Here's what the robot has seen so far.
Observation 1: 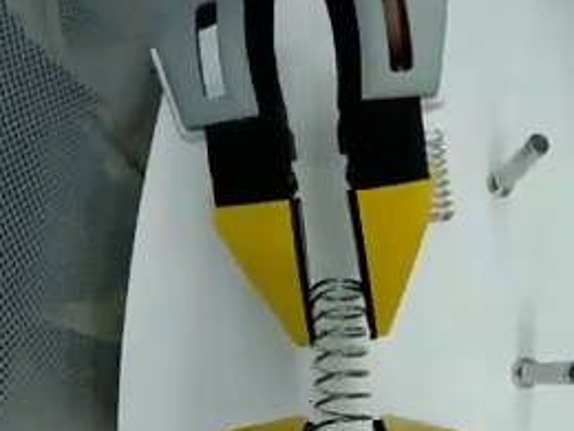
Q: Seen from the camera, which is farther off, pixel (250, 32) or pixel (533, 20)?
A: pixel (533, 20)
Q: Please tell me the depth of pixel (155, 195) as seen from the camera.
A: around 269 mm
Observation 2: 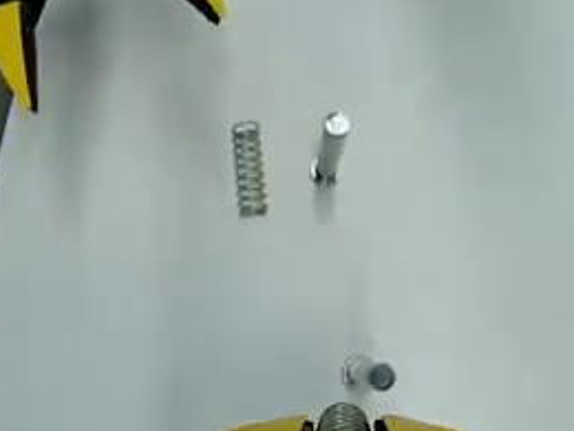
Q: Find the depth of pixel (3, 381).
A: around 219 mm
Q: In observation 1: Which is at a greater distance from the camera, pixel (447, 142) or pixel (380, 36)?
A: pixel (447, 142)
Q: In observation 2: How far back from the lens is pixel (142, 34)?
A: around 292 mm
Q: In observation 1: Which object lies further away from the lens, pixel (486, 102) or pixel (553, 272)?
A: pixel (486, 102)
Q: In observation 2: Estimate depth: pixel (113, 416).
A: around 216 mm
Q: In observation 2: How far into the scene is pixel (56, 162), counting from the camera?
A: around 261 mm
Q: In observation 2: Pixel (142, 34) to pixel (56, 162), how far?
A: around 104 mm
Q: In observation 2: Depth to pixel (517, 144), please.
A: around 273 mm
